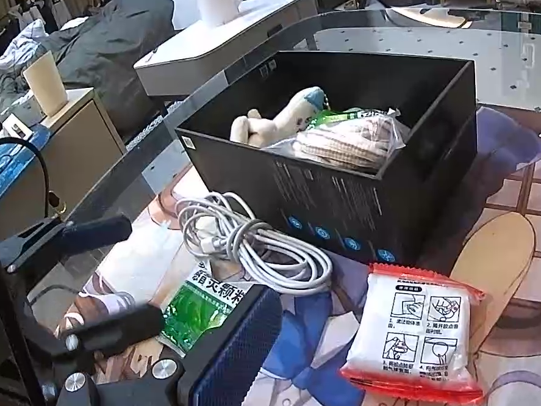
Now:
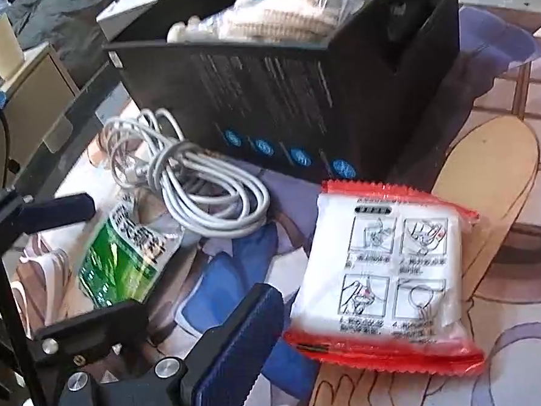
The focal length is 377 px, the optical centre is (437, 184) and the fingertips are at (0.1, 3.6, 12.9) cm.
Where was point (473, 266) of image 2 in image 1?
[479, 330]
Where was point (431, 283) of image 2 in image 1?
[448, 340]
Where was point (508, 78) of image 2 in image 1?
[515, 178]
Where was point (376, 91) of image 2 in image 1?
[412, 200]
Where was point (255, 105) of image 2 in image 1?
[319, 204]
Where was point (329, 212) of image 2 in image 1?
[377, 288]
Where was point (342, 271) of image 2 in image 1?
[386, 330]
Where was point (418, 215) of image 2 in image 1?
[440, 293]
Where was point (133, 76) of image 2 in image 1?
[205, 160]
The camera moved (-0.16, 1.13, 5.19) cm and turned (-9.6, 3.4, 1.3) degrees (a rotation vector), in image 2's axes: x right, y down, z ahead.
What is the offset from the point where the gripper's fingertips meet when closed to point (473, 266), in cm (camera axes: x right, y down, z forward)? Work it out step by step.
In image 1: (479, 330)
Lens distortion: too large to triangulate
Depth: about 13.5 cm
Right of the camera = (x - centre x) * depth / focal length = (473 - 437) * 13.5 / 377 = 1.3 cm
Down from the camera = (y - centre y) * depth / focal length = (266 - 184) * 13.5 / 377 = 2.9 cm
Offset = (right, down, depth) - fingertips = (1.3, 2.9, 13.5) - (0.1, 3.6, 12.9) = (1.2, -0.7, 0.6) cm
If I closed now, would that point be between the fingertips? maybe
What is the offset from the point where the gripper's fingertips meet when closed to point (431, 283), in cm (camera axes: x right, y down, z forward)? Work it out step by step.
In image 1: (448, 340)
Lens distortion: too large to triangulate
Depth: about 10.6 cm
Right of the camera = (x - centre x) * depth / focal length = (431 - 437) * 10.6 / 377 = -0.2 cm
Down from the camera = (y - centre y) * depth / focal length = (283 - 184) * 10.6 / 377 = 2.8 cm
Offset = (right, down, depth) - fingertips = (-0.2, 2.8, 10.6) - (0.1, 3.6, 12.9) = (-0.3, -0.8, -2.3) cm
If I closed now, would that point be between the fingertips? maybe
